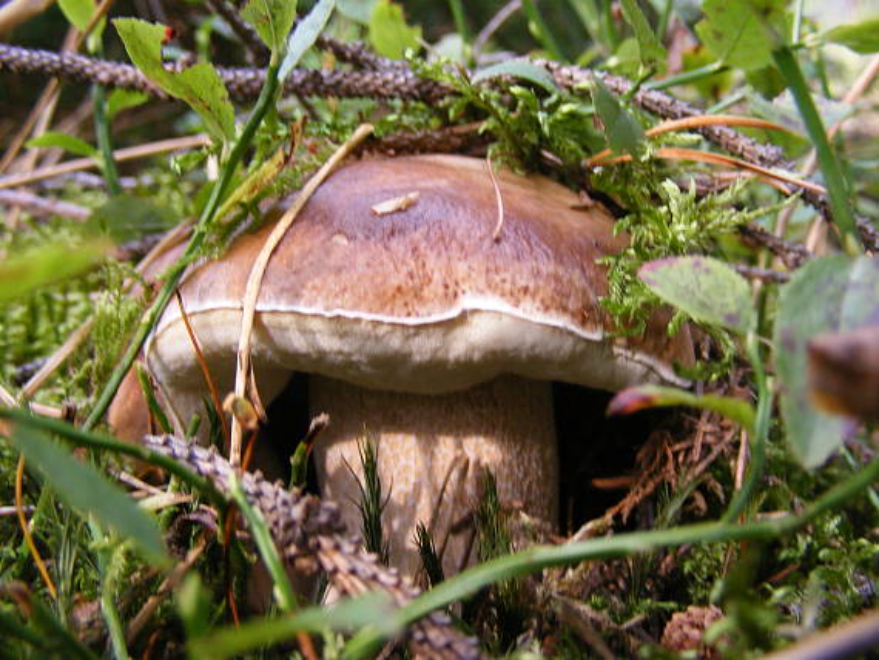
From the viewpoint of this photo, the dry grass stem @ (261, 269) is 7.5 inches away.
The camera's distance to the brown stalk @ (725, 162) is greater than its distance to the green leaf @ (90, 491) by 3.9 inches.
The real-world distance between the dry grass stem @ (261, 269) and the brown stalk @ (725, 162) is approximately 3.9 inches.
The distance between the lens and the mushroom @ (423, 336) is 7.2 inches.
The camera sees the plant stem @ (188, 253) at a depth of 7.6 inches.
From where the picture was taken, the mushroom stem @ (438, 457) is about 8.3 inches away.
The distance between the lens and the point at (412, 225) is 7.6 inches.
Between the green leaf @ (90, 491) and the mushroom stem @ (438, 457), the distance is 3.8 inches.
